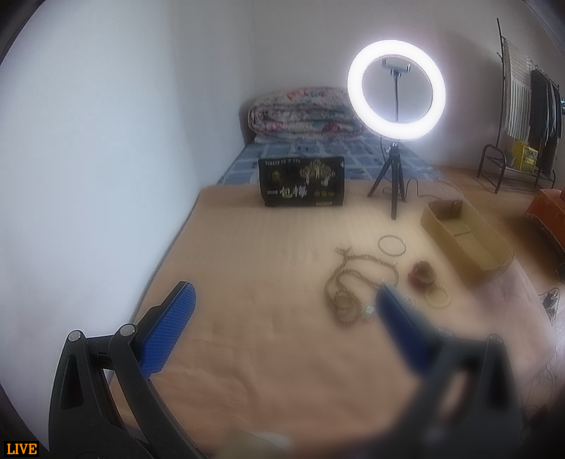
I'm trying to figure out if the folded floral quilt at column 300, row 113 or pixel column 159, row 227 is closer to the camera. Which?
Pixel column 159, row 227
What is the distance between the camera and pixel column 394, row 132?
About 18.3 inches
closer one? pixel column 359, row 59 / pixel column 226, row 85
Pixel column 359, row 59
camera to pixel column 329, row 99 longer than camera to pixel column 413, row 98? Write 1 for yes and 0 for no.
0
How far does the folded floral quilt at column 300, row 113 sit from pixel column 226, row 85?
About 18.3 inches
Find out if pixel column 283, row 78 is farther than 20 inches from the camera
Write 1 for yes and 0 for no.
1
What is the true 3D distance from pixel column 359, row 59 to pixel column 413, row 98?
About 60.5 inches
